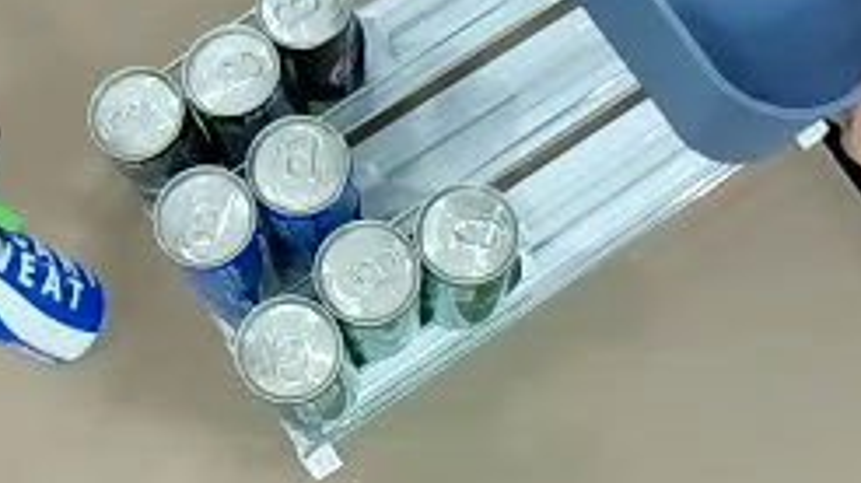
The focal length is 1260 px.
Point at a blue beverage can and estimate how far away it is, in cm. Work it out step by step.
Location: (299, 159)
Opposite edges: (285, 122), (322, 239)
Span in the image = √((322 − 285)² + (239 − 122)²) = 123 px
Actual span ≈ 6.1 cm
Depth = focal length × actual span ÷ span in the image = 1260 × 6.1 ÷ 123 = 62.5 cm
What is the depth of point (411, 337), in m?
0.73
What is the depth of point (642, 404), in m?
0.73
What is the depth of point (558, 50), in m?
0.78
